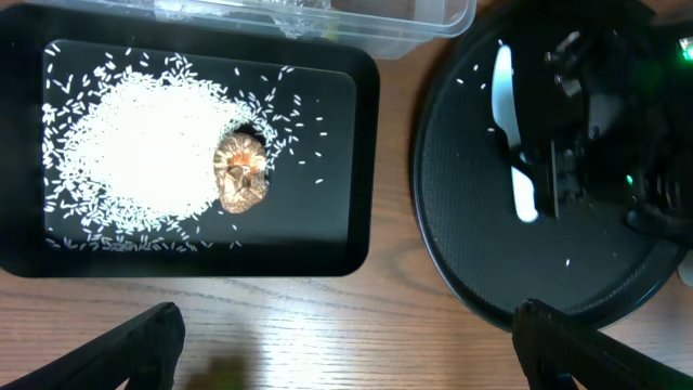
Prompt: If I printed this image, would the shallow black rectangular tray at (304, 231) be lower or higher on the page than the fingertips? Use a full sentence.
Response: In the image, the shallow black rectangular tray at (304, 231) appears higher than the fingertips.

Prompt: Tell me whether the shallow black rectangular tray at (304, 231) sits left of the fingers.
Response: yes

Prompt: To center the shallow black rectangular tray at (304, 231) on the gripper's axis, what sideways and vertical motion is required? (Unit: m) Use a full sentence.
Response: The alignment correction needed for the shallow black rectangular tray at (304, 231) in the tool frame is 0.04 metres left and 0.10 metres down.

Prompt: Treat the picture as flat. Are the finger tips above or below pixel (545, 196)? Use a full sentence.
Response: The finger tips appear below pixel (545, 196) in the picture.

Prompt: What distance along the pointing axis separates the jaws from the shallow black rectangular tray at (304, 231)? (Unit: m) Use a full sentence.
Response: Along the tool axis, the shallow black rectangular tray at (304, 231) sits beyond the tool tip by 0.20 metres.

